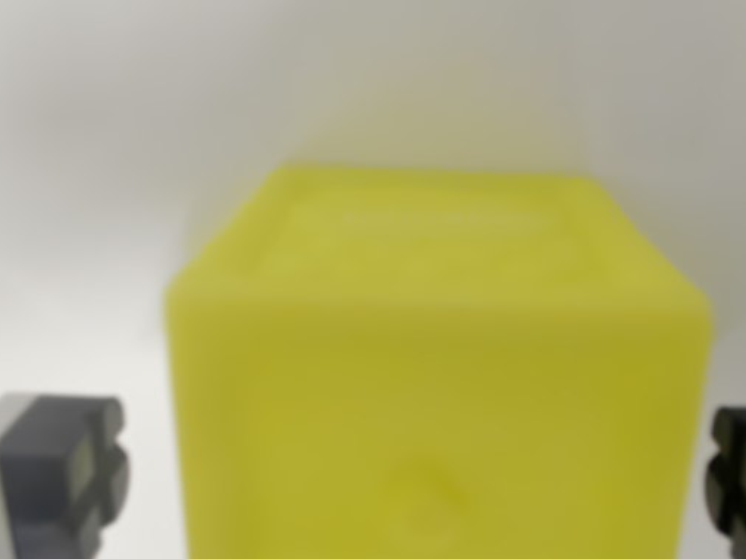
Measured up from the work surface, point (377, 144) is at 0.0 cm.
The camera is 12.2 cm above the work surface.
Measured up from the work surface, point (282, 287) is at 5.0 cm.
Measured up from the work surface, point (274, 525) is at 5.4 cm.
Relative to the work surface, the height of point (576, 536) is 5.2 cm.
